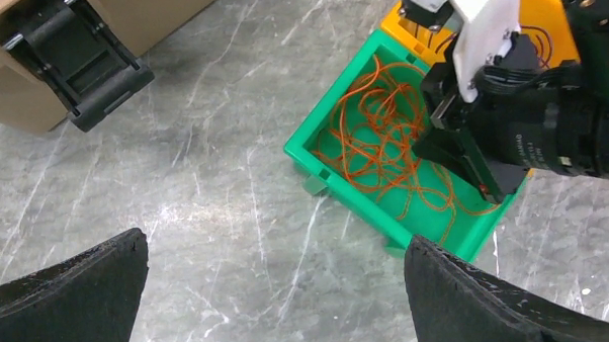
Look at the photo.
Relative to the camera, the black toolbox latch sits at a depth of 9.5 inches.
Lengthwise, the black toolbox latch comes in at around 2.7 inches.
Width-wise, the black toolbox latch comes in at 1.9 inches.
